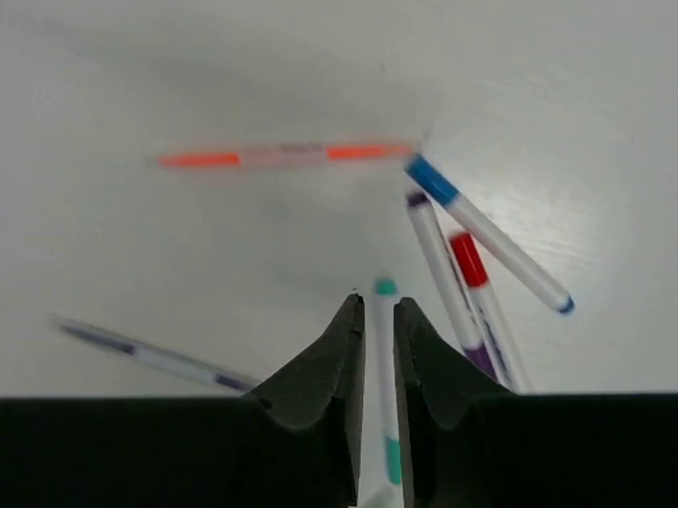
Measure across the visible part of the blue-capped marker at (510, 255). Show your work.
Physical size: about 12.7 cm
Edges: (409, 161), (570, 311)
Size in pixels = sqrt((570 - 409)^2 + (311 - 161)^2) = 220 px
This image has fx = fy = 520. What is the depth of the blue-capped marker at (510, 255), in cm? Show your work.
Depth = focal length * physical size / size in pixels = 520 * 12.7 / 220 = 30.0 cm
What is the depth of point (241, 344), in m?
0.305
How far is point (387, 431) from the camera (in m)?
0.311
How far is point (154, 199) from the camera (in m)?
0.297
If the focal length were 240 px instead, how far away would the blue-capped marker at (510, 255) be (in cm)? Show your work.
Depth = focal length * physical size / size in pixels = 240 * 12.7 / 220 = 13.9 cm
